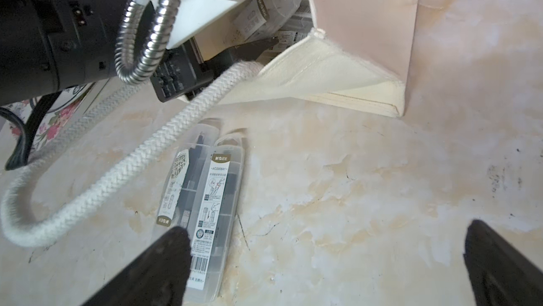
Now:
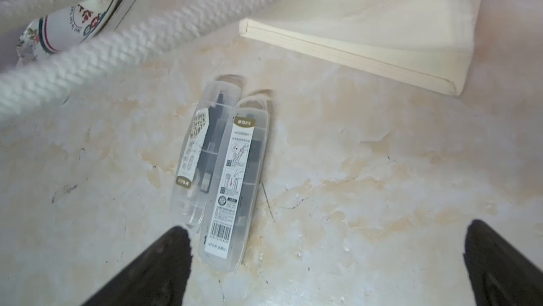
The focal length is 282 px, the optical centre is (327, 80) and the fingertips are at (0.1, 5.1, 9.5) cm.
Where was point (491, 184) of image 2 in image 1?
[431, 189]
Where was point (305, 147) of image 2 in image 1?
[276, 176]
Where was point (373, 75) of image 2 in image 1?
[333, 107]
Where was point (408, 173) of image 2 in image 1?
[364, 188]
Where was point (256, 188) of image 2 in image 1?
[232, 219]
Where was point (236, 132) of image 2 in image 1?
[213, 167]
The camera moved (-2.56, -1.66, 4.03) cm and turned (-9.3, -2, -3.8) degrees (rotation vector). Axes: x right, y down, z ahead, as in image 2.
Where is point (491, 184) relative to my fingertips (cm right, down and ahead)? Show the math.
Match in image 1: (431, 189)
Lens distortion: small
Without the rotation = (431, 189) rotated by (9.3, 2, 3.8) degrees = (431, 147)
Shift in x = 431 - 491 = -60 px
Pixels from centre = 431 - 327 = 104 px
Depth = (focal length * move right - pixels from centre * move ahead) / shift = (282 * (-2.56) - 104 * 4.03) / (-60) = (-721.92 - 419.12) / (-60) = -1141.04 / (-60) = 19.0 cm
Right of the camera ≈ 11.1 cm
Down from the camera ≈ 6.5 cm
Offset = (right, down, depth) - fingertips = (11.1, 6.5, 19.0) - (0.1, 5.1, 9.5) = (11.0, 1.4, 9.5) cm
Is that point where the fingertips would close? no
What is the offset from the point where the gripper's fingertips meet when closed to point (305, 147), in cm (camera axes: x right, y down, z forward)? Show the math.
Match in image 1: (276, 176)
Lens distortion: small, but non-square pixels can throw off triangulation
Estimated depth ≈ 25.6 cm
Right of the camera ≈ -2.0 cm
Down from the camera ≈ 5.6 cm
Offset = (right, down, depth) - fingertips = (-2.0, 5.6, 25.6) - (0.1, 5.1, 9.5) = (-2.1, 0.5, 16.1) cm
Is that point where the fingertips would close? no
